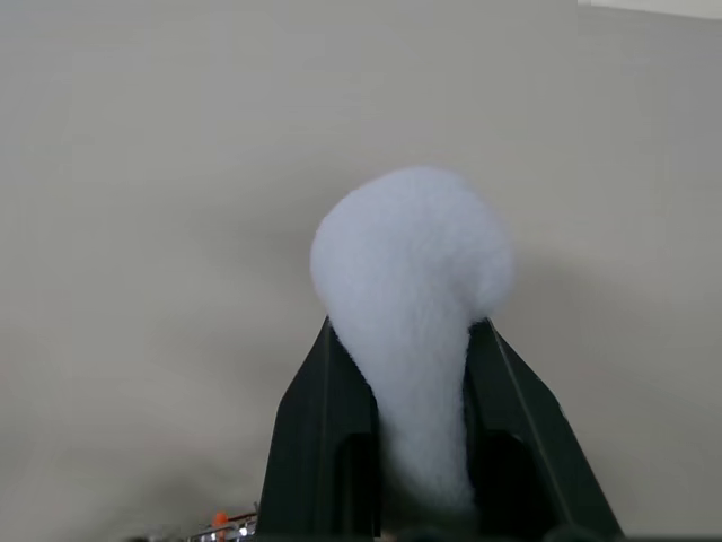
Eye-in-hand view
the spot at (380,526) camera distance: 7cm
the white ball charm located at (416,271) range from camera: 6cm
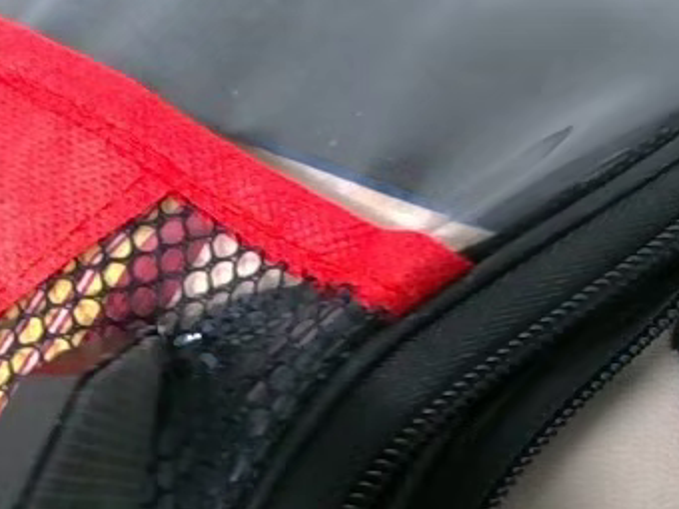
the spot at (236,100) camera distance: 11cm
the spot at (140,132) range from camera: 12cm
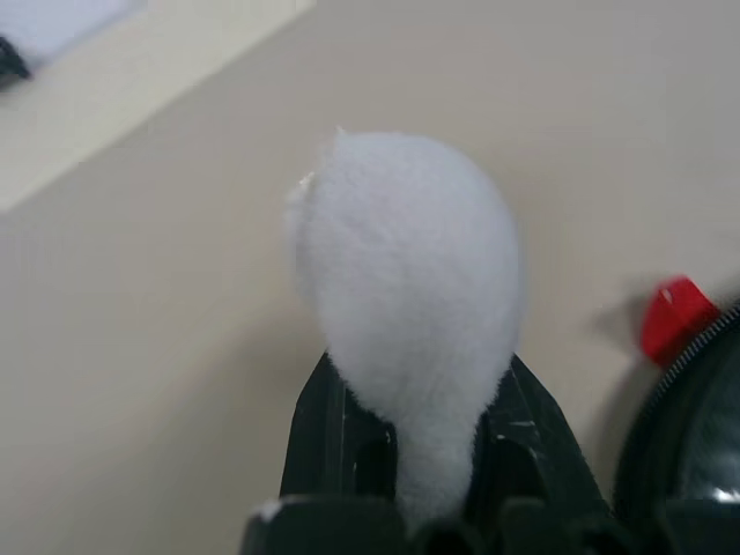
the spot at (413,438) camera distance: 6cm
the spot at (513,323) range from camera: 7cm
